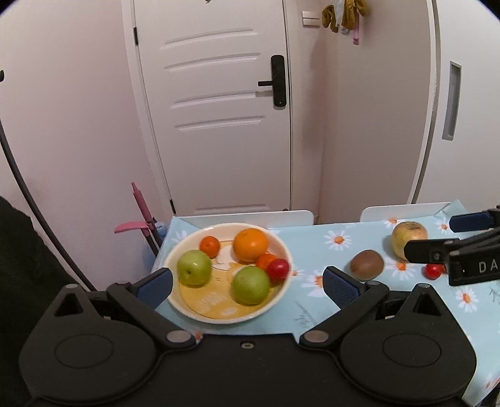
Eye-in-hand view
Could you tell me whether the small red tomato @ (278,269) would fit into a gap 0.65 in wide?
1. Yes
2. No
2
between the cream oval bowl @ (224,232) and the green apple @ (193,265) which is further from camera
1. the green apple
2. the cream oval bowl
2
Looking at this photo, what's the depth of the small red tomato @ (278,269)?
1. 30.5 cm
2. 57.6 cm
1
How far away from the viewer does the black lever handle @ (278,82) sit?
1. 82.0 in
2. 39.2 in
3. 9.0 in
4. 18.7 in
2
